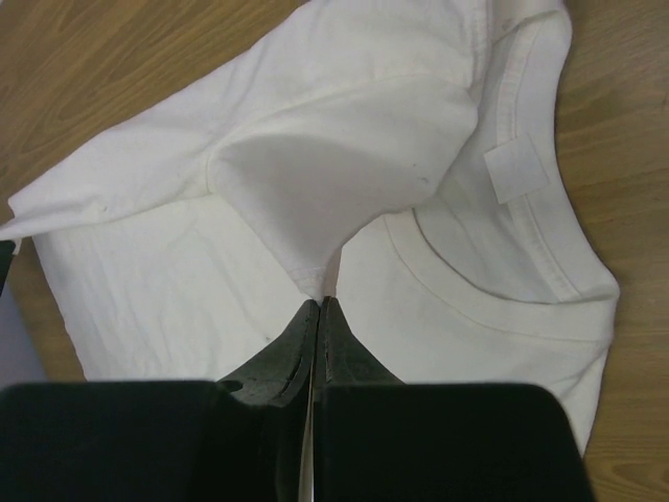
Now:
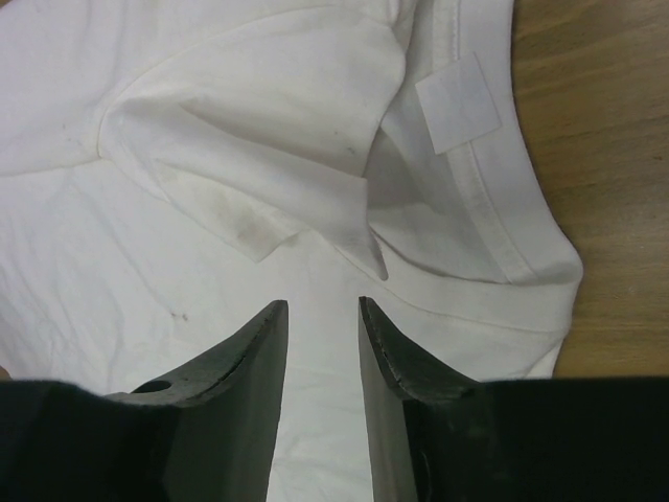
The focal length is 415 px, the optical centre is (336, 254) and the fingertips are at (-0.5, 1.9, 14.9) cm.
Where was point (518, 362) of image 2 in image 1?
[571, 368]
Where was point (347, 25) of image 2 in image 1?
[435, 89]
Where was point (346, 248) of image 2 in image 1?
[424, 278]
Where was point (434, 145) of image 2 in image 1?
[497, 197]
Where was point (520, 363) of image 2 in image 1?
[572, 369]
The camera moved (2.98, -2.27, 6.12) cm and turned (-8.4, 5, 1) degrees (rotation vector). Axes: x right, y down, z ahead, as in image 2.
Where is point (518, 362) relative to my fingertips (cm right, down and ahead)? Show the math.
In image 1: (571, 368)
Lens distortion: small
Without the rotation = (571, 368) rotated by (8.4, -5, -1) degrees = (521, 298)
Parallax in y = 298 - 362 = -64 px
Pixels from centre = 298 - 254 = 44 px
Depth = (focal length * move down - pixels from centre * move ahead) / parallax = (415 * (-2.27) - 44 * 6.12) / (-64) = (-942.05 - 269.28) / (-64) = -1211.33 / (-64) = 18.9 cm
Right of the camera = (x - centre x) * depth / focal length = (518 - 336) * 18.9 / 415 = 8.3 cm
Down from the camera = (y - centre y) * depth / focal length = (362 - 254) * 18.9 / 415 = 4.9 cm
Offset = (right, down, depth) - fingertips = (8.3, 4.9, 18.9) - (-0.5, 1.9, 14.9) = (8.8, 3.0, 4.0) cm
Is that point where the fingertips would close? no
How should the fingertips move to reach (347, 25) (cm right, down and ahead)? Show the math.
In image 1: (435, 89)
Lens distortion: small
Without the rotation = (435, 89) rotated by (8.4, -5, -1) degrees = (400, 16)
Parallax in x = 400 - 347 = 53 px
Pixels from centre = 400 - 336 = 64 px
Depth = (focal length * move right - pixels from centre * move ahead) / parallax = (415 * 2.98 - 64 * 6.12) / 53 = (1236.7 - 391.68) / 53 = 845.02 / 53 = 15.9 cm
Right of the camera = (x - centre x) * depth / focal length = (347 - 336) * 15.9 / 415 = 0.4 cm
Down from the camera = (y - centre y) * depth / focal length = (25 - 254) * 15.9 / 415 = -8.8 cm
Offset = (right, down, depth) - fingertips = (0.4, -8.8, 15.9) - (-0.5, 1.9, 14.9) = (0.9, -10.7, 1.0) cm
Is that point where the fingertips would close? no
